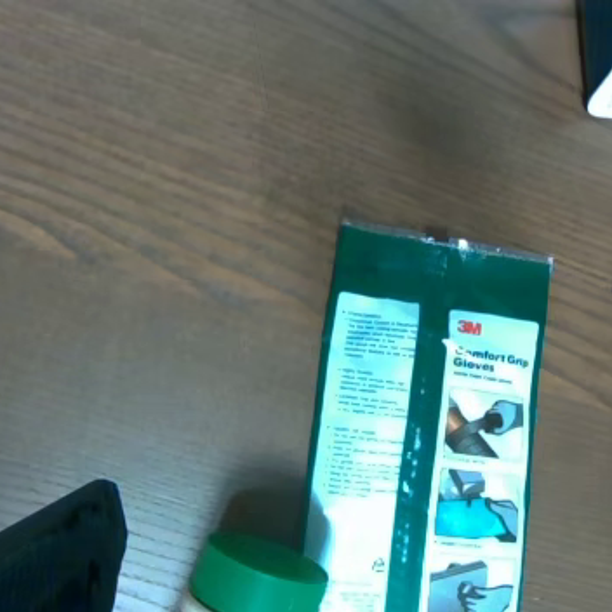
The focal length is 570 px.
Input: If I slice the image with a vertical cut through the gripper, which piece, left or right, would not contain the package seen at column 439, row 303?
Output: Left
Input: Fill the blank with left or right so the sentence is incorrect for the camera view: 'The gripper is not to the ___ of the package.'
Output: Left
